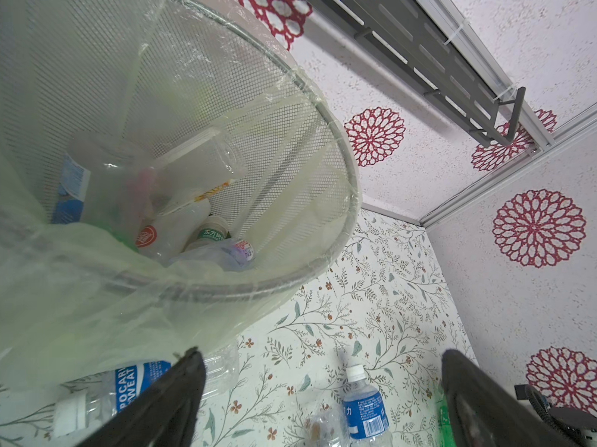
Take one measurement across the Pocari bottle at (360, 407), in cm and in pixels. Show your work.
True span ≈ 5.9 cm
Opposite edges: (345, 410), (383, 403)
Apparent span = sqrt((383 - 345)^2 + (410 - 403)^2) = 39 px
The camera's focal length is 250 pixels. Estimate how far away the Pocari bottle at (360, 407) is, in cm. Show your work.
Depth = focal length * true span / apparent span = 250 * 5.9 / 39 = 37.8 cm
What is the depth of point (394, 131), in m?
0.583
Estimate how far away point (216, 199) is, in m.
0.400
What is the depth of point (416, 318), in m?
0.621
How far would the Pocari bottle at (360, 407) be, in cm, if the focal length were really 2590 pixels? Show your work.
Depth = focal length * true span / apparent span = 2590 * 5.9 / 39 = 391.8 cm
